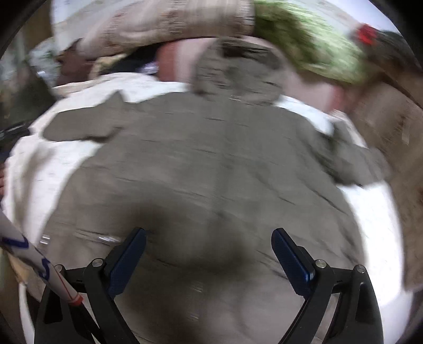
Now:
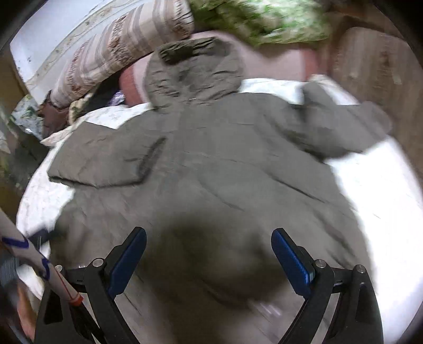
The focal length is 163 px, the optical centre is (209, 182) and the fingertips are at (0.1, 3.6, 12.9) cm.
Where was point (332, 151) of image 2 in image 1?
[346, 179]
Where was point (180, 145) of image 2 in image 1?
[227, 136]
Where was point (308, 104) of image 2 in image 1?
[338, 139]
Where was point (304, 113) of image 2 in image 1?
[333, 144]
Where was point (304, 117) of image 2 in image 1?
[332, 147]
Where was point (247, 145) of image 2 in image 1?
[284, 154]
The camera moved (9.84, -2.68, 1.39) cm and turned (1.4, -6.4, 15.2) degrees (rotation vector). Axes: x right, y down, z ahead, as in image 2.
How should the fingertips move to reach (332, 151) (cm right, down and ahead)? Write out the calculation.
In image 1: (346, 179)
Lens distortion: too large to triangulate
Depth ~ 18.5 cm
Right of the camera ~ 18.0 cm
Down from the camera ~ -4.5 cm
Offset = (right, down, depth) - fingertips = (18.0, -4.5, 18.5) - (0.1, 3.6, 12.9) = (17.9, -8.1, 5.6) cm
Is that point where the fingertips would close? no
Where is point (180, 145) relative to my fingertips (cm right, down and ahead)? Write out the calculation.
In image 1: (227, 136)
Lens distortion: small
Corrected for the turn = (227, 136) rotated by (-1.4, 6.4, -15.2) degrees = (233, 134)
Parallax in x = 233 - 180 = 53 px
Pixels from centre = 233 - 209 = 24 px
Depth = (focal length * move right - pixels from centre * move ahead) / parallax = (163 * 9.84 - 24 * 1.39) / 53 = (1603.92 - 33.36) / 53 = 1570.56 / 53 = 29.6 cm
Right of the camera = (x - centre x) * depth / focal length = (180 - 209) * 29.6 / 163 = -5.3 cm
Down from the camera = (y - centre y) * depth / focal length = (145 - 182) * 29.6 / 163 = -6.7 cm
Offset = (right, down, depth) - fingertips = (-5.3, -6.7, 29.6) - (0.1, 3.6, 12.9) = (-5.4, -10.3, 16.7) cm
Is that point where the fingertips would close? no
